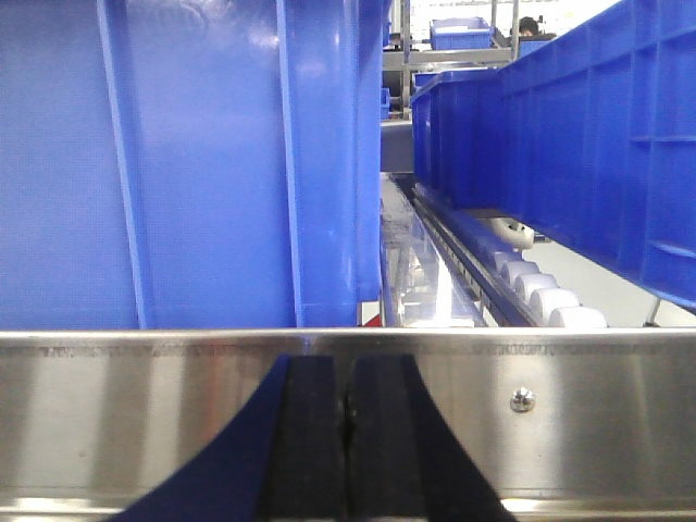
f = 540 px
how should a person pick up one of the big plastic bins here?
with both hands, gripping opposite sides
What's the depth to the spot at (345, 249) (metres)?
0.240 m
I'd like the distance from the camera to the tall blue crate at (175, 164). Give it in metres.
0.225 m
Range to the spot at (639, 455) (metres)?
0.213 m
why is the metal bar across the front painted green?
it isn't, it's bare silver metal
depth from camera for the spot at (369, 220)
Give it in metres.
0.245 m
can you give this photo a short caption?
blue plastic bins beside a roller track
